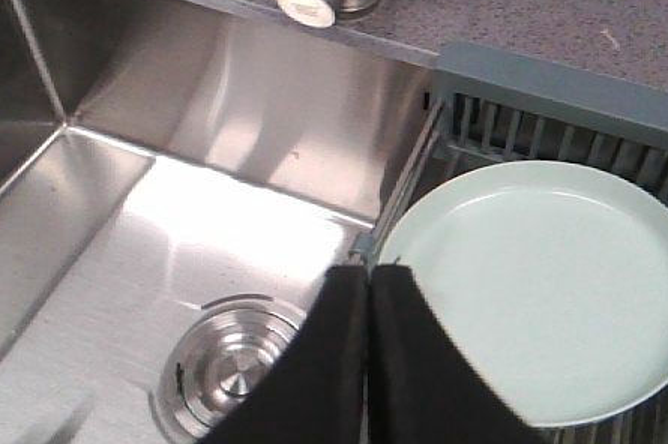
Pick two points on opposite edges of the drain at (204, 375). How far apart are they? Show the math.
Real span ≈ 12.4 cm
Opposite edges: (161, 419), (279, 300)
Apparent span = √((279 − 161)² + (419 − 300)²) = 168 px
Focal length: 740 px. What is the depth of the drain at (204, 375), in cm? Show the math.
Depth = focal length × real span ÷ apparent span = 740 × 12.4 ÷ 168 = 54.6 cm
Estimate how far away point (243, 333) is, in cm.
59.5
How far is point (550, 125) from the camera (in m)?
0.504
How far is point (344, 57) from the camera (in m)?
0.550
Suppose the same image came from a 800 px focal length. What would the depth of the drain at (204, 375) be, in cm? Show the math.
Depth = focal length × real span ÷ apparent span = 800 × 12.4 ÷ 168 = 59.0 cm
